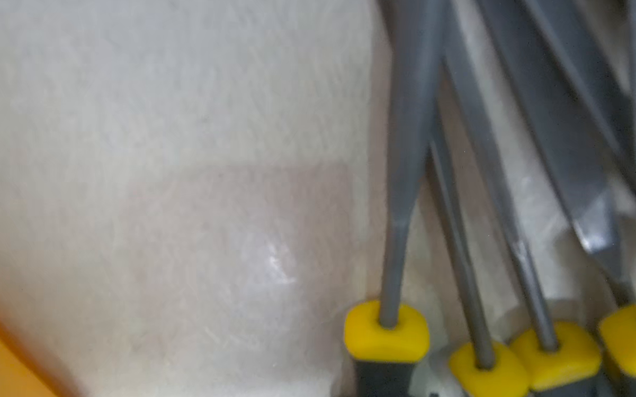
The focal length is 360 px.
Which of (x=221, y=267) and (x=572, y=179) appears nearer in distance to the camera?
(x=572, y=179)

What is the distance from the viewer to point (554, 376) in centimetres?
6.4

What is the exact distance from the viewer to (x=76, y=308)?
94 millimetres

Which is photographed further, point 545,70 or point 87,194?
point 87,194

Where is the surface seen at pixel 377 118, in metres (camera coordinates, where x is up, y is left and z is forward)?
(0.013, -0.011, 0.063)

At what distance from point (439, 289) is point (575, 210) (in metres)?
0.03

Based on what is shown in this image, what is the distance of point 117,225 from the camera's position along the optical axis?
82 millimetres

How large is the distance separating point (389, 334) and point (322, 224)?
2.5 centimetres

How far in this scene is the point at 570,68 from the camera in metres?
0.05

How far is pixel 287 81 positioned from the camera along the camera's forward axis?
2.50 inches

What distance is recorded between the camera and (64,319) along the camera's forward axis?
0.317ft

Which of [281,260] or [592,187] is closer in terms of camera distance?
[592,187]

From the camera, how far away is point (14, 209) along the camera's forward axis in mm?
85

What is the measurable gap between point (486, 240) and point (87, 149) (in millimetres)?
78

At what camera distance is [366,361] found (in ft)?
0.23

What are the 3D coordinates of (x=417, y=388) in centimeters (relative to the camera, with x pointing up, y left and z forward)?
(-4.6, -2.6, 8.6)

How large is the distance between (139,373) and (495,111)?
0.10 metres

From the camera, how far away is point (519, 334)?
74 mm

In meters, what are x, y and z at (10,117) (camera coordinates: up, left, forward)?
(0.013, 0.054, 0.076)

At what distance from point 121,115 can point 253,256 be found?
3.4 centimetres

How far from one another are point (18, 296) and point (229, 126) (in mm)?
69
